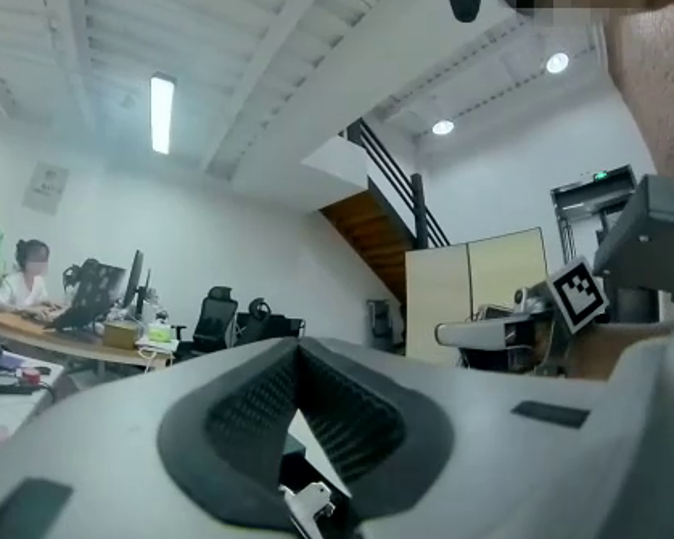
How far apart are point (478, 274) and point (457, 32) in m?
2.97

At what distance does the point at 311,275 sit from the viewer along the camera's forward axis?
485.3 centimetres

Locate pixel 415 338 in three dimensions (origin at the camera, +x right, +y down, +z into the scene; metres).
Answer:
(1.259, 1.121, 3.966)

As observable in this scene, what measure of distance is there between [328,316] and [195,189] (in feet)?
11.53

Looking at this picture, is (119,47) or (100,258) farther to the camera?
(100,258)

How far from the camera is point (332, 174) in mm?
3095

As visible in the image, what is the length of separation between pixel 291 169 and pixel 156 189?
2154mm

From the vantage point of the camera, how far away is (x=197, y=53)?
4.716 feet

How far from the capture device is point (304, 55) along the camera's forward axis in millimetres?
1630

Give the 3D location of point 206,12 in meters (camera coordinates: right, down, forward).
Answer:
(-0.962, -1.973, 1.054)

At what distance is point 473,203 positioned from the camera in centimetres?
665.1

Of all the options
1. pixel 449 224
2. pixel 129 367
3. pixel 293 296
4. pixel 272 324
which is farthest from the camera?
pixel 449 224

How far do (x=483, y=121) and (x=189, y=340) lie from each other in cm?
926.8

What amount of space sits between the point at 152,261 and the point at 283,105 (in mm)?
2834

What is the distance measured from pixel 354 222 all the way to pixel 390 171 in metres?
1.27

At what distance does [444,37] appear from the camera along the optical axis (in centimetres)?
109.1

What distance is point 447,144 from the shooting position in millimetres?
7196

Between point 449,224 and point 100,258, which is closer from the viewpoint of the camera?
point 100,258

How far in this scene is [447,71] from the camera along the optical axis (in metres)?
4.90

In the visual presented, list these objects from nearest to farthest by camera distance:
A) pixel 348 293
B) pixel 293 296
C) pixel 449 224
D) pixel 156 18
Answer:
pixel 156 18
pixel 293 296
pixel 348 293
pixel 449 224

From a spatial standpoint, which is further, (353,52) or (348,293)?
(348,293)

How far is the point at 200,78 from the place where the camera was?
1.72 meters

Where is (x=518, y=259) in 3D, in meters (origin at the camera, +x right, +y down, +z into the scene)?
(2.349, -0.029, 2.905)
